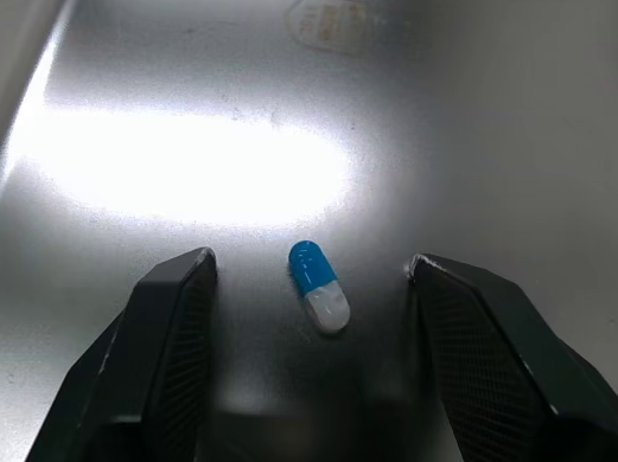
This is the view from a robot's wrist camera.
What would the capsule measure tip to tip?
21mm.
